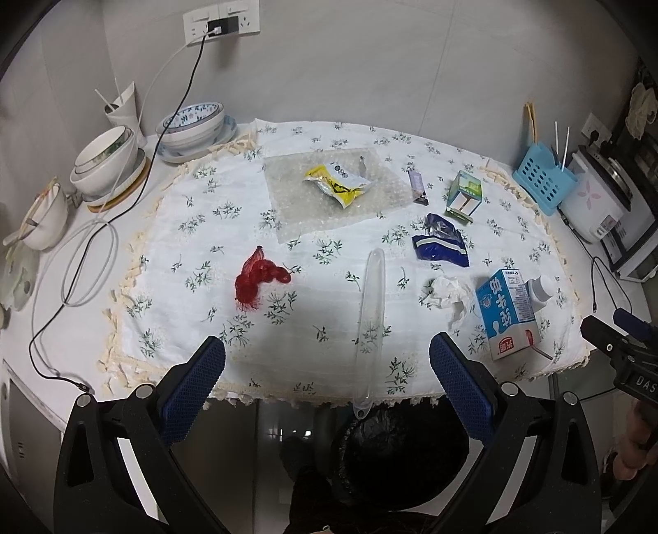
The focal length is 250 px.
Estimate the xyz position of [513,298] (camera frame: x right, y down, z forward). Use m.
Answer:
(0.236, 0.036, 0.254)

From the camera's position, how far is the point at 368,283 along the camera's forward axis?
12.69 inches

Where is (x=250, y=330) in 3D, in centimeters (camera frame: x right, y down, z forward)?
(-8.8, 7.0, 27.9)

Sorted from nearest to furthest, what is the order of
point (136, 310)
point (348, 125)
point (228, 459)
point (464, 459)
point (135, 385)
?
point (135, 385), point (136, 310), point (464, 459), point (348, 125), point (228, 459)

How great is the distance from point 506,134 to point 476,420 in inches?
28.78

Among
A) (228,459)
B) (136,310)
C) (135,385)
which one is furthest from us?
(228,459)

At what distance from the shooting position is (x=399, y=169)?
46.3 cm

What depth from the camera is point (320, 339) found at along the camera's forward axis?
28.1cm

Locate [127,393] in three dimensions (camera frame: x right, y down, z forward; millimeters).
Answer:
(-249, 155, 215)

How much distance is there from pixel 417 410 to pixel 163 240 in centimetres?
68.9

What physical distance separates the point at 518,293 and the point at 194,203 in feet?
1.66

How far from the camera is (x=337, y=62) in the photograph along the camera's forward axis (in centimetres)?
39.9

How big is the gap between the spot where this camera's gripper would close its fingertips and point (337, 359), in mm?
155

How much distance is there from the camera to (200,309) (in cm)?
28.6

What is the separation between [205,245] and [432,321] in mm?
330

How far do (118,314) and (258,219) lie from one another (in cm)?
25.6

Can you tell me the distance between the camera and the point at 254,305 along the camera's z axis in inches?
11.70

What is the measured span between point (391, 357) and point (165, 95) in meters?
0.73

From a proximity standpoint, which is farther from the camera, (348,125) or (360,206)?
(348,125)

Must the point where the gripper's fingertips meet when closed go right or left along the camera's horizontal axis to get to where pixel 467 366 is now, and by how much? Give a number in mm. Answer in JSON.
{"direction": "right", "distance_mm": 52}

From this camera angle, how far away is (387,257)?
34.5cm

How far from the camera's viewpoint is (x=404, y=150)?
1.660 feet

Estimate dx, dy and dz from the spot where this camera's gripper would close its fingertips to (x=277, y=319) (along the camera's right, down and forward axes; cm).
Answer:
(-5.7, 2.4, 15.9)

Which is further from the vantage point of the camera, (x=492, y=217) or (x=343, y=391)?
(x=492, y=217)

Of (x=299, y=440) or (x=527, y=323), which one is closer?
(x=527, y=323)

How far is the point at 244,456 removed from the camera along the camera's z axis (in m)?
0.76

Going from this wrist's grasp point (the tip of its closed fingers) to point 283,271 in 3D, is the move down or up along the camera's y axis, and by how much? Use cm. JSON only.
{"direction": "up", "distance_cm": 3.3}
